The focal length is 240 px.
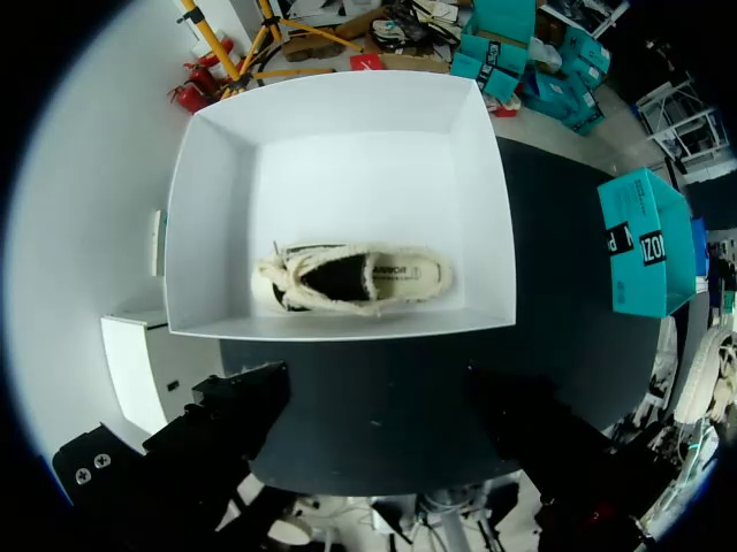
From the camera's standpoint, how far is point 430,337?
345 millimetres

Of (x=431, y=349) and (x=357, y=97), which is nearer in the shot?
(x=357, y=97)

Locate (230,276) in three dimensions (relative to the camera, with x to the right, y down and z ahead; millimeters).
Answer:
(-231, -9, 342)

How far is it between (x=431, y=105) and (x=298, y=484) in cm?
70.2

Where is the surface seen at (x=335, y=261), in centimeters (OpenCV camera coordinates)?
(-4.5, -2.4, 27.7)

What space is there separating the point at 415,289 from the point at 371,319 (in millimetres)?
69

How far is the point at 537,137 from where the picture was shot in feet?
3.318

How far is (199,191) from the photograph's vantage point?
257 millimetres

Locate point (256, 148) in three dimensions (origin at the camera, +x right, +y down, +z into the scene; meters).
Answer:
(-0.206, -0.232, 0.340)

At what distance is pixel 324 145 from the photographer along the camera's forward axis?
1.117 feet

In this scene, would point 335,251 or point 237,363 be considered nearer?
point 335,251

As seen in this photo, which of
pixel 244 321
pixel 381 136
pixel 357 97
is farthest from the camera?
pixel 381 136

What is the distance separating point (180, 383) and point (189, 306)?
3.108ft

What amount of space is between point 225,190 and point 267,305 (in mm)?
204

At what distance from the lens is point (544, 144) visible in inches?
39.71

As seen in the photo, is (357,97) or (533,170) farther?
(533,170)

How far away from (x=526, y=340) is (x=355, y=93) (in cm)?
45.5

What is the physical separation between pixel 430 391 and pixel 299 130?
459mm

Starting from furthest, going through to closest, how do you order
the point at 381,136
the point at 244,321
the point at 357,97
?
the point at 381,136 > the point at 244,321 > the point at 357,97

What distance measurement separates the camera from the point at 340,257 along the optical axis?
0.858ft

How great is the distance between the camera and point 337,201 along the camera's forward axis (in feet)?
1.118

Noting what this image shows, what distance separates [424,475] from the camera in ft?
1.137

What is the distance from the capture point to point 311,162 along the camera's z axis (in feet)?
1.117
